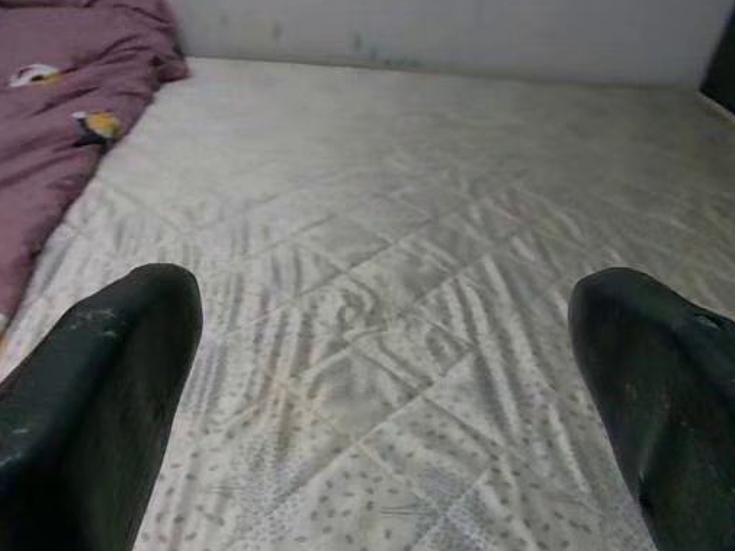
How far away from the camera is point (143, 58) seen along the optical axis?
1.10 metres

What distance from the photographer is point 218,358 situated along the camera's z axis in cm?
59.4

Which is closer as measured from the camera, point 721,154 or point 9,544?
point 9,544

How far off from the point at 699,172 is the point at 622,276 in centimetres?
114.3

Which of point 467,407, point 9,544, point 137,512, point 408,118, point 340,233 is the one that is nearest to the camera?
point 9,544

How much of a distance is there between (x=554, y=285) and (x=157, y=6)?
0.99 m

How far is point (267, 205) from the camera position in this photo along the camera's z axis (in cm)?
83.3

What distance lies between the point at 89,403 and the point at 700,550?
0.237 feet

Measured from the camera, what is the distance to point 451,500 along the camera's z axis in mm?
493

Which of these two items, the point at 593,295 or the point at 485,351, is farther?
the point at 485,351

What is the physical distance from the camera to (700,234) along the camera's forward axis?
0.90m

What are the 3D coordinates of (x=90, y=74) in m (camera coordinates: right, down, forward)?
(-0.494, -0.357, 1.034)

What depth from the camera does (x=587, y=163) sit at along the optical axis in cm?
105.4

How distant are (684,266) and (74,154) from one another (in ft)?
2.88

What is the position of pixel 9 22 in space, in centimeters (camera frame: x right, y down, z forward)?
(-68.2, -48.2, 109.5)

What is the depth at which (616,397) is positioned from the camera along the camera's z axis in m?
0.09

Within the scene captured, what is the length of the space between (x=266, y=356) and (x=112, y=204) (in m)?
0.36

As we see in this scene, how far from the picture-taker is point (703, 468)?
0.07 meters

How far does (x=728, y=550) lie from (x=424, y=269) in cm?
68.3

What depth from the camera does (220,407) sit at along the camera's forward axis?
0.55 metres

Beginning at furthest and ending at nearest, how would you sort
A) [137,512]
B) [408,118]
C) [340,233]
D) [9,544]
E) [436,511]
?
[408,118] → [340,233] → [436,511] → [137,512] → [9,544]

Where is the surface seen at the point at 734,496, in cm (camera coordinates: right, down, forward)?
(3.9, 2.4, 6.5)

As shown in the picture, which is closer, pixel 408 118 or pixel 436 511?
pixel 436 511
